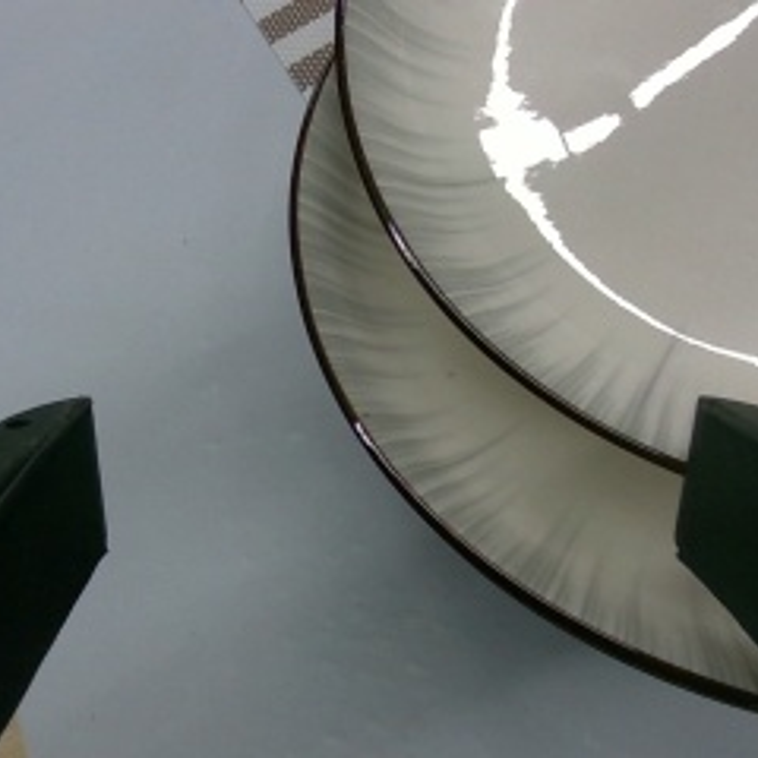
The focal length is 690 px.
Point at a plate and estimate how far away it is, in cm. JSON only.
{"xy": [544, 503], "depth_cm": 11.8}
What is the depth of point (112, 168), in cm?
20.0
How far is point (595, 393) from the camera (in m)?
0.129
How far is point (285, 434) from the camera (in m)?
0.159
